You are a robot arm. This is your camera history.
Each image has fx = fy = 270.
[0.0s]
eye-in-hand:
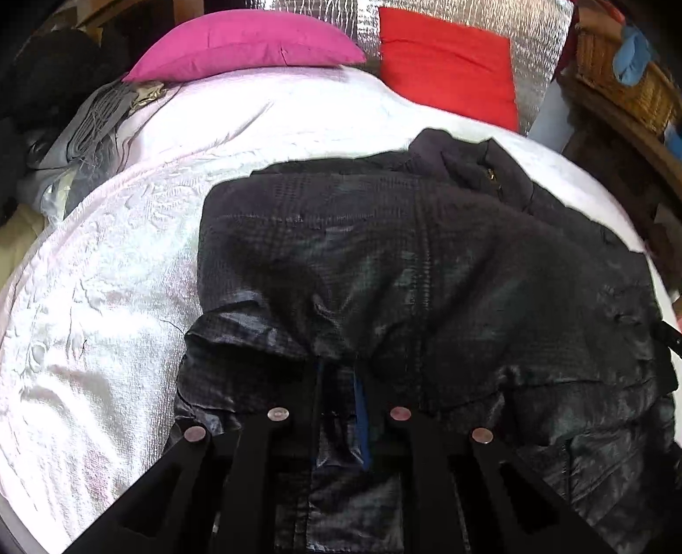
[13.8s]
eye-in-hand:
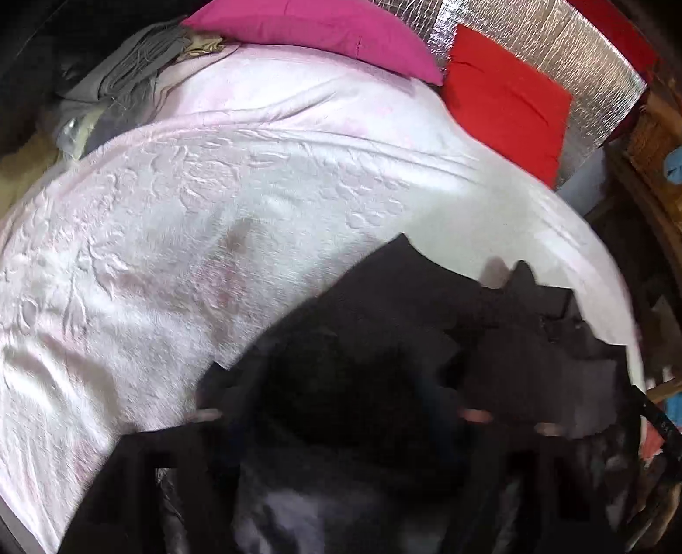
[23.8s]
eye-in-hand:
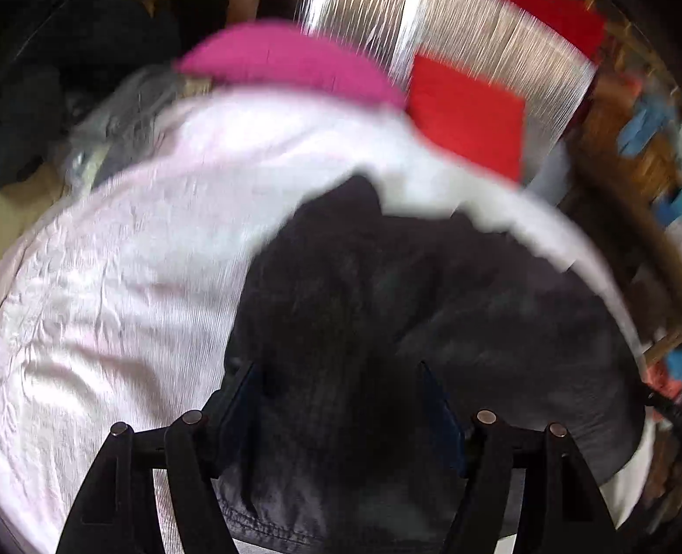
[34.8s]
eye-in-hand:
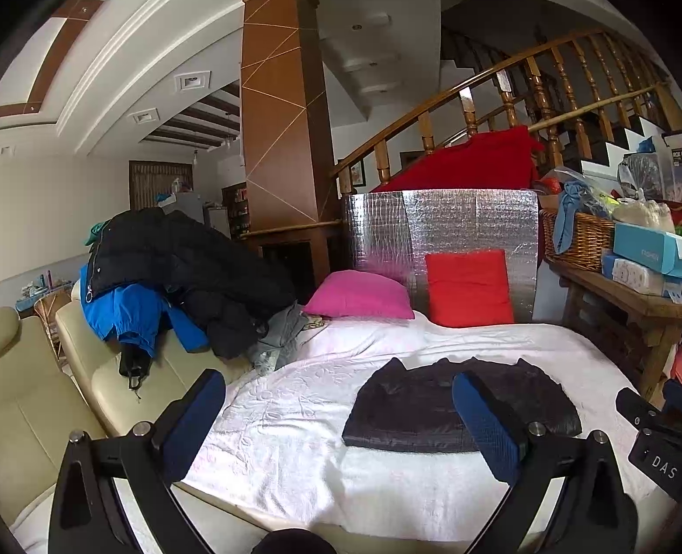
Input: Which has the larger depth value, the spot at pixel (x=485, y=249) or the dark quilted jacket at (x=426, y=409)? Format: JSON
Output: {"value": "spot at pixel (x=485, y=249)"}
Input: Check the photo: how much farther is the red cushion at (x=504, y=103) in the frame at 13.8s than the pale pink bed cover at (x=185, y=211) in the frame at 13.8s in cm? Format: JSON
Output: {"value_cm": 27.1}
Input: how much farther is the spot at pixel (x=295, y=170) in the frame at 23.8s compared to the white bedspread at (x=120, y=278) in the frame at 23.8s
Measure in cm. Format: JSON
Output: {"value_cm": 17.1}
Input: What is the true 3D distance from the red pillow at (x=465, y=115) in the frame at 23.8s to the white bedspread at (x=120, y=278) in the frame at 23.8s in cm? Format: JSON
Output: {"value_cm": 80.8}
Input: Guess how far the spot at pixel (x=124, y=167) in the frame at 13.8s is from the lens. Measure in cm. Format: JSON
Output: {"value_cm": 21.5}
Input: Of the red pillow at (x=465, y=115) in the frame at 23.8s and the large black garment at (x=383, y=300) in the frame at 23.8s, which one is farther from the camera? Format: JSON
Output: {"value": "red pillow"}
